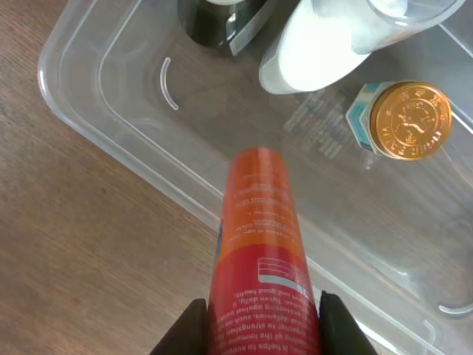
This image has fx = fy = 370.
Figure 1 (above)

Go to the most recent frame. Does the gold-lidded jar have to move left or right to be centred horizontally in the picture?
left
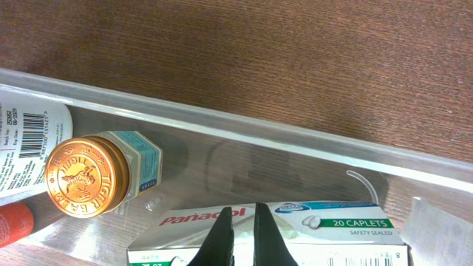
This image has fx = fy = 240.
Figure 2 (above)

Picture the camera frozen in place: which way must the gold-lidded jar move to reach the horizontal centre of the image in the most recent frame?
right
